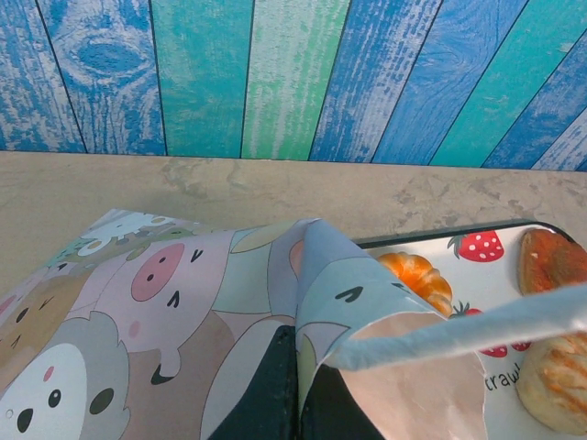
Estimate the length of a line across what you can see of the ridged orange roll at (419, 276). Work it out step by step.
Physical size ~ 6.9 cm
Edge pixels: (395, 253), (450, 304)
Size in pixels = sqrt((450 - 395)**2 + (304 - 253)**2) = 75 px
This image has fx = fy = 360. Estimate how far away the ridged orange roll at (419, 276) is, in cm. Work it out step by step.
Depth = focal length * physical size / size in pixels = 360 * 6.9 / 75 = 33.1 cm
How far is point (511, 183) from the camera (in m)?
0.53
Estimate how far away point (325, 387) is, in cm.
6.3
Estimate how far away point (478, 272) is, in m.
0.42
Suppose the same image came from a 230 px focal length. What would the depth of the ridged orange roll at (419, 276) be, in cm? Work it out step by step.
Depth = focal length * physical size / size in pixels = 230 * 6.9 / 75 = 21.2 cm
